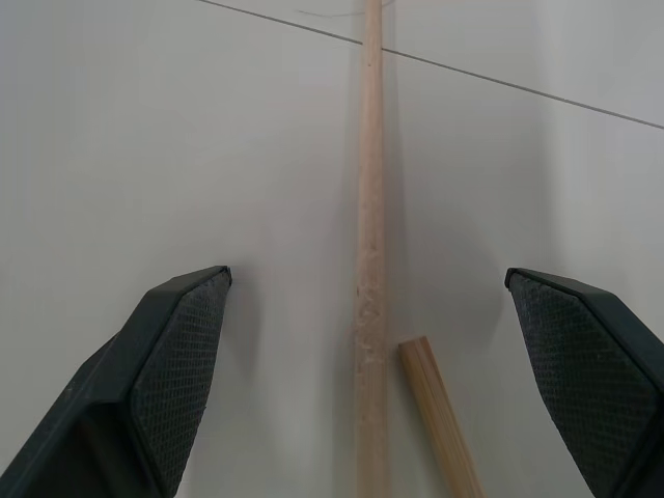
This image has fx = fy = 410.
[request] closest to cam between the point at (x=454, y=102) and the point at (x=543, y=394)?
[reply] The point at (x=543, y=394).
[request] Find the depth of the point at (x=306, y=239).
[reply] 4.3 inches.
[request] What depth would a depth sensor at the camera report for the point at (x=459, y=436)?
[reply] 3.7 inches.
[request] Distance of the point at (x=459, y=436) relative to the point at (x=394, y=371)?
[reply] 0.8 inches.
